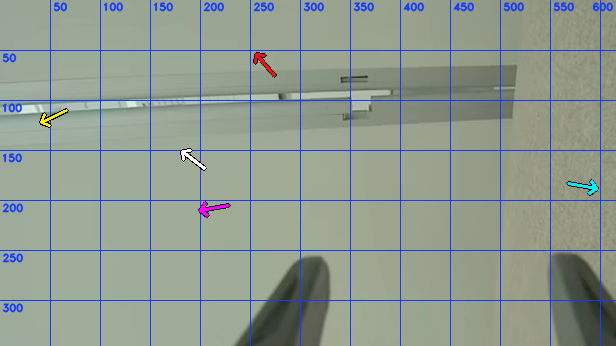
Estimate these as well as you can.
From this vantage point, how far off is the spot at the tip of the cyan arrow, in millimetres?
240mm

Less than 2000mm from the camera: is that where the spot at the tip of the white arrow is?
yes

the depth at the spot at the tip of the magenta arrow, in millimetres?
825mm

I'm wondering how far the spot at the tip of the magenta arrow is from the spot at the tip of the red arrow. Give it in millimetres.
236mm

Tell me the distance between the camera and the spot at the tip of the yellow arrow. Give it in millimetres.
769mm

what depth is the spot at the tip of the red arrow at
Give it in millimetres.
735mm

